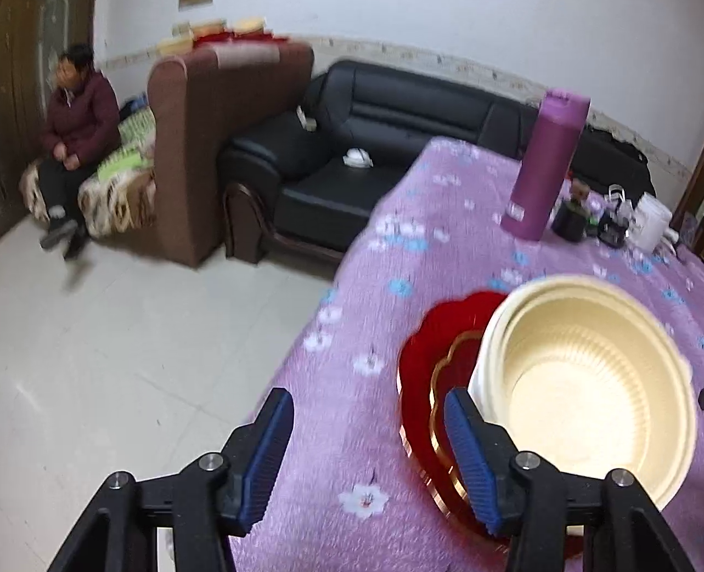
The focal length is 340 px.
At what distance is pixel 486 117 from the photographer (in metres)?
1.347

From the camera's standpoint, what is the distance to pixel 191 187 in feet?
3.821

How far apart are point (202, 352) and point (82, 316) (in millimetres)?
661

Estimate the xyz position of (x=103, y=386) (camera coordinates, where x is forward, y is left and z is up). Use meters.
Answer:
(0.929, 0.897, -0.340)

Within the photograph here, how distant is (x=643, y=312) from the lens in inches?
6.11

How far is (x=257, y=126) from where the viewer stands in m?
1.321

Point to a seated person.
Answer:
(75, 129)

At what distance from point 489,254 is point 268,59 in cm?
136.3

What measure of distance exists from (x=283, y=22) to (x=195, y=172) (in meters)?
1.174

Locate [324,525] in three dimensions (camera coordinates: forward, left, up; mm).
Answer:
(144, 16, -125)

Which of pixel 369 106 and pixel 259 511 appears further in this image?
pixel 369 106

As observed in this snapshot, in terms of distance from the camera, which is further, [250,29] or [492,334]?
[250,29]

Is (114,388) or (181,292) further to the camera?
(181,292)

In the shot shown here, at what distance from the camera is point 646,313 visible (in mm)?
155

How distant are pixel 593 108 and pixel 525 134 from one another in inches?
21.66

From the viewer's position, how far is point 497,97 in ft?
4.449

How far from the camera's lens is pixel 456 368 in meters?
0.192

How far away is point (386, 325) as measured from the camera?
26.0cm
